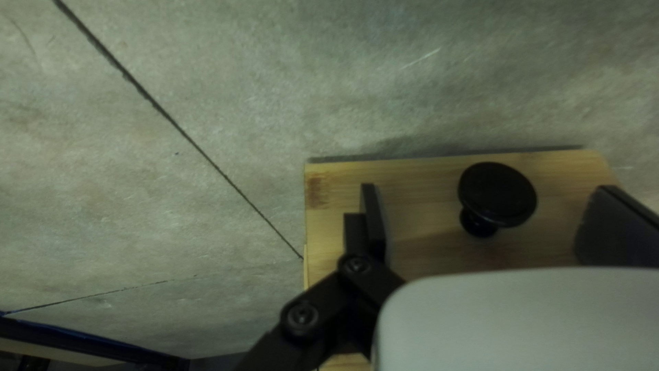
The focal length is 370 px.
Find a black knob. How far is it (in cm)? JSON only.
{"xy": [495, 196], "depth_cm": 15.0}
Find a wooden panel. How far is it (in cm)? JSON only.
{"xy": [418, 182], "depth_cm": 18.2}
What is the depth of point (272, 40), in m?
0.14
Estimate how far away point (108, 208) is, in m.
0.22
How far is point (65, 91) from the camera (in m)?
0.15
